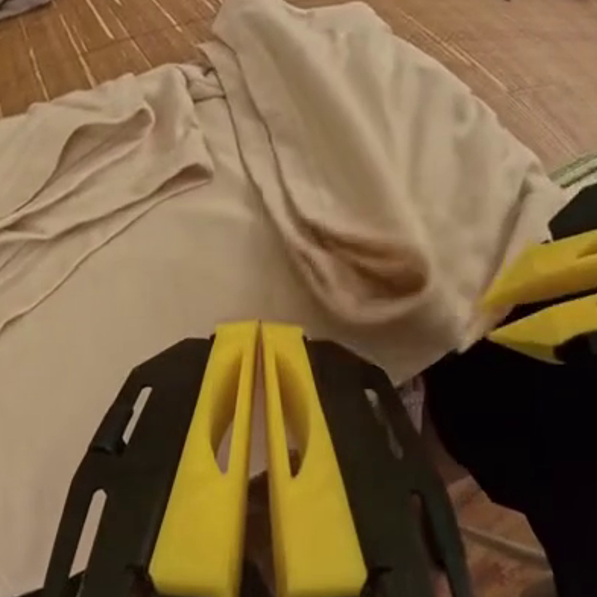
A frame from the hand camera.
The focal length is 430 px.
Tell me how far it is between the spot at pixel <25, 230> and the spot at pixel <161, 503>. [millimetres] 197
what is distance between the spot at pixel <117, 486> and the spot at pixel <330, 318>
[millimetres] 158
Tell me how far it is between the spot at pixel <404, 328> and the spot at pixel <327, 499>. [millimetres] 154
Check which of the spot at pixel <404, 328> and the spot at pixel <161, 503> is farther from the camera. spot at pixel <404, 328>
